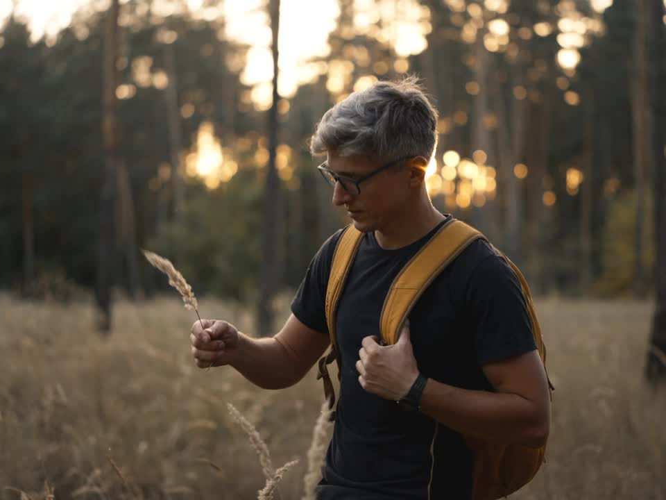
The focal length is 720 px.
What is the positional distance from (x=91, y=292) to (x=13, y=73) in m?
10.9

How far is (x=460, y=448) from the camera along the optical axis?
7.31 feet

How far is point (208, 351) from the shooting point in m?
2.37

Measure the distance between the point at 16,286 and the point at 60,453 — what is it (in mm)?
11915

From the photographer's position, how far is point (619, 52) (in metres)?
32.4

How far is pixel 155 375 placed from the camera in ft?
25.9

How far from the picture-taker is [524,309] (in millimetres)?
2008

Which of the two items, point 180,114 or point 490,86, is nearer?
point 490,86

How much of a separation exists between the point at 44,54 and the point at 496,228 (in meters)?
23.1

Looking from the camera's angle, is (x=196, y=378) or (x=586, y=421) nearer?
(x=586, y=421)

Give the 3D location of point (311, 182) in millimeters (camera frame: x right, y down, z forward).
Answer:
(-1300, -4048, 43217)

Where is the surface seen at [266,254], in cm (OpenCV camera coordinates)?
(-111, 7, 1202)

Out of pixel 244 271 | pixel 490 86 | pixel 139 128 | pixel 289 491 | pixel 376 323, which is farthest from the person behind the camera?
pixel 139 128

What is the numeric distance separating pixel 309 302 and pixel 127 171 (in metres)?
37.2

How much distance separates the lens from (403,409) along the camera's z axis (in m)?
2.18

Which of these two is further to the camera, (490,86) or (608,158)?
(608,158)

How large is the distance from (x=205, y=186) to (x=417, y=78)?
1931cm

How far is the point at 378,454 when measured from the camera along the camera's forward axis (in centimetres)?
220

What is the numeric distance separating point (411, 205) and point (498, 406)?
26.6 inches

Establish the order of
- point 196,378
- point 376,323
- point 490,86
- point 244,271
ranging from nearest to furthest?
point 376,323 → point 196,378 → point 244,271 → point 490,86

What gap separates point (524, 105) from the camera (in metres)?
35.2

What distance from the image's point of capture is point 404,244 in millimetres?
2293

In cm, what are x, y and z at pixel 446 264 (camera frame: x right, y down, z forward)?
(33, 4, 208)
